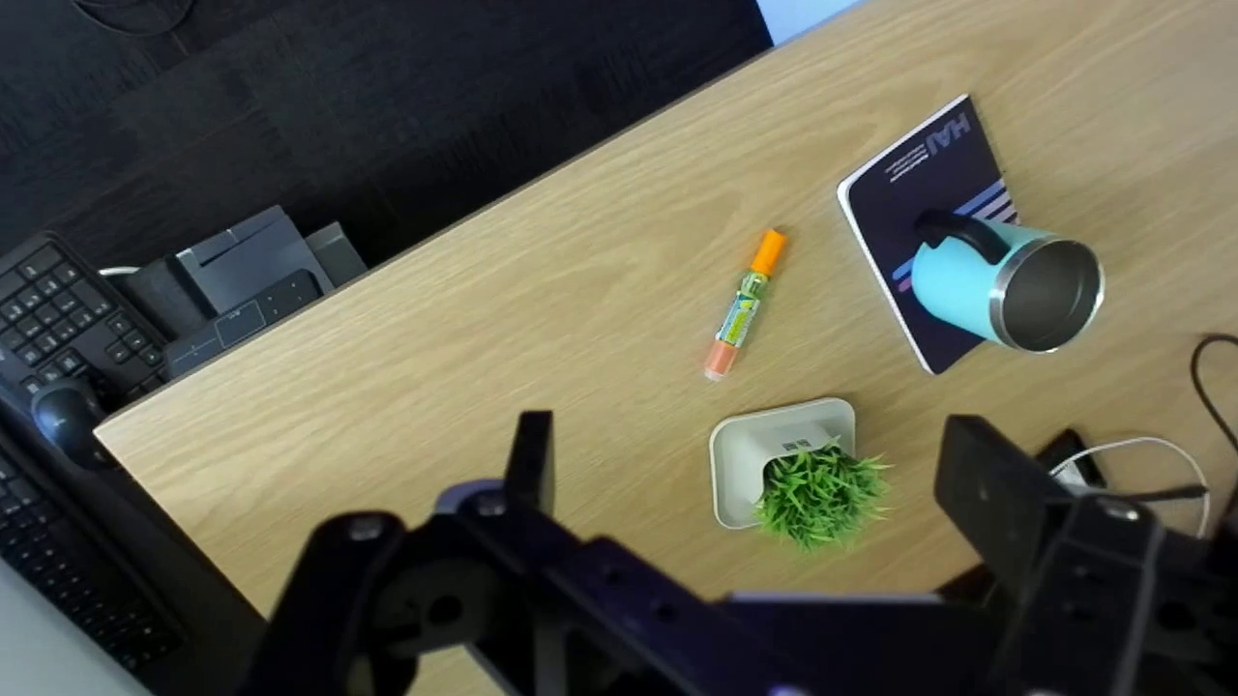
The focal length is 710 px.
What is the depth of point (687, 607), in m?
0.085
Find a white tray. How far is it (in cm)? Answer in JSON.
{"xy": [729, 465], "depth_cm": 64.8}
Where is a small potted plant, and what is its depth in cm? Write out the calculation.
Position in the image: (823, 494)
Endpoints: (763, 472), (878, 518)
Apparent span = √((878 − 763)² + (518 − 472)²) = 124 px
Physical span ≈ 10.0 cm
Depth = focal length × physical span ÷ apparent span = 710 × 10.0 ÷ 124 = 57.3 cm
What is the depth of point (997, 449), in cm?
13.8
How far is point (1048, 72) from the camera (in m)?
0.599
